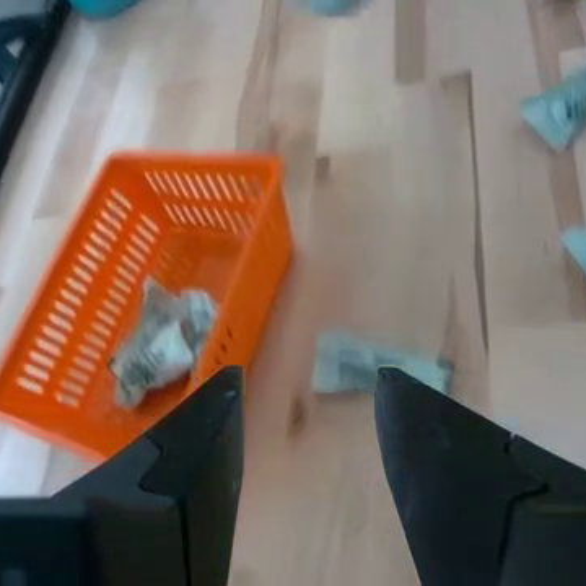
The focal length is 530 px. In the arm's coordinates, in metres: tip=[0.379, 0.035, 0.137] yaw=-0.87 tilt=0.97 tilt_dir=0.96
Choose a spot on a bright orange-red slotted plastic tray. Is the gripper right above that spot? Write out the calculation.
Bright orange-red slotted plastic tray: at (165, 259)
Where the gripper would land: (404, 510)
Error right in the image: about -0.117 m
Error up in the image: about 0.148 m
Image right, in the arm's axes = (cos(yaw), sin(yaw)) = (cos(-0.87), sin(-0.87)) = (0.645, -0.764)
Image up, in the arm's axes = (-sin(yaw), cos(yaw)) = (0.764, 0.645)
Move = error right * image right + error up * image up = -0.117 * (0.645, -0.764) + 0.148 * (0.764, 0.645) = (0.038, 0.185) m
Target = tip + move = (0.379, 0.035) + (0.038, 0.185) = (0.417, 0.220) m
Distance to move = sqrt(0.038^2 + 0.185^2) = 0.189 m
Lined up (within 0.02 m)? 0.189 >= 0.02, so no
